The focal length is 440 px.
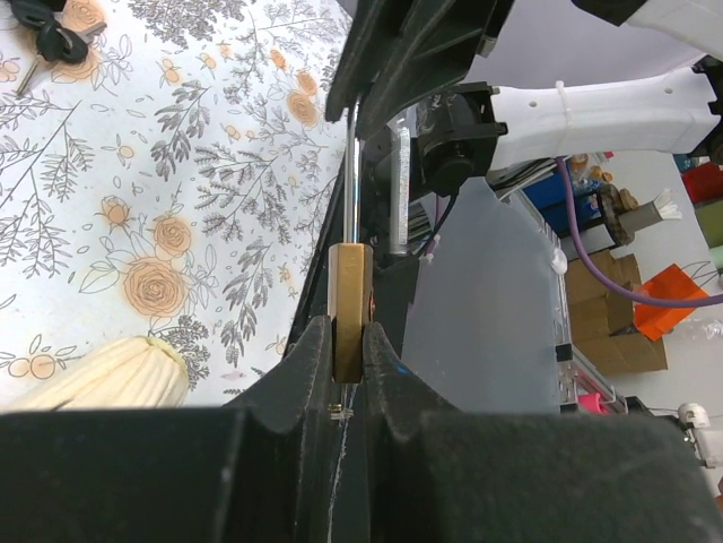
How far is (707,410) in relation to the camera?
181.1 cm

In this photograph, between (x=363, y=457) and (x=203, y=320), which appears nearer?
(x=203, y=320)

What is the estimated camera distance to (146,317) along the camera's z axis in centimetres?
27.7

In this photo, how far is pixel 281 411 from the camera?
0.243ft

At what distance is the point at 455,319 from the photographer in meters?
0.549

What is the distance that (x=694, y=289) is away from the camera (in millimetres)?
1728

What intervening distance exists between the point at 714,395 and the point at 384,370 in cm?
233.6

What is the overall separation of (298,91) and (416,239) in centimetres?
21.3

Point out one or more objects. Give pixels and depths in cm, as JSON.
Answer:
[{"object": "key", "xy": [45, 40], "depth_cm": 26.5}, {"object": "pale celery-like toy vegetable", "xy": [107, 373], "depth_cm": 21.6}, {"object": "brass padlock", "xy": [350, 306], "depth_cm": 14.4}]

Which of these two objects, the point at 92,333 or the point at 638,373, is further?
the point at 638,373

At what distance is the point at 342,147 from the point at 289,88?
3.22 inches

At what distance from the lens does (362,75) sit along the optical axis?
187 millimetres

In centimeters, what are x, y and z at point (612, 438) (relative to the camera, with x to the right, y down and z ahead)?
(1.9, 1.2, 3.3)

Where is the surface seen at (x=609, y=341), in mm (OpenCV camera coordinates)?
(1096, 279, 1875)

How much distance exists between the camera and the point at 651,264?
7.345ft

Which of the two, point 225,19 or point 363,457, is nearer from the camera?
point 363,457

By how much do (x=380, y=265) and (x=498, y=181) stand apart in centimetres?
40.3

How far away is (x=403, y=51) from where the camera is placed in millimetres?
175
